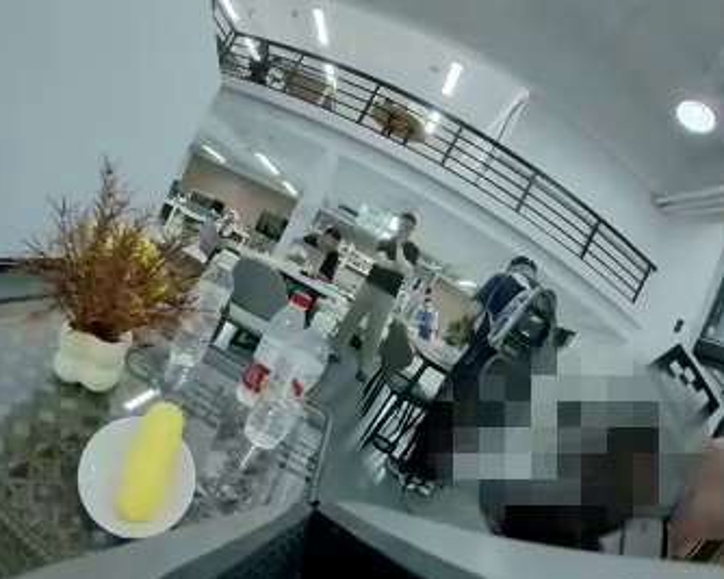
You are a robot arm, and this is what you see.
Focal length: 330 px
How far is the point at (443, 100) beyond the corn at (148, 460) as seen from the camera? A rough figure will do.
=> From the camera, the point at (443, 100) is more distant than the corn at (148, 460) by 4.8 m.
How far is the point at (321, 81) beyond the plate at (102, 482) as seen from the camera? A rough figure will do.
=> From the camera, the point at (321, 81) is more distant than the plate at (102, 482) by 4.6 m.
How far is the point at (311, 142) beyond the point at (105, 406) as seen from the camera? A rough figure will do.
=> From the camera, the point at (311, 142) is more distant than the point at (105, 406) by 4.4 m.
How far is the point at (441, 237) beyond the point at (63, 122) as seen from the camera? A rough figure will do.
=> From the camera, the point at (441, 237) is more distant than the point at (63, 122) by 4.0 m.
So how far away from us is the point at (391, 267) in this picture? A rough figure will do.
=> The point at (391, 267) has a depth from the camera of 3.5 m.
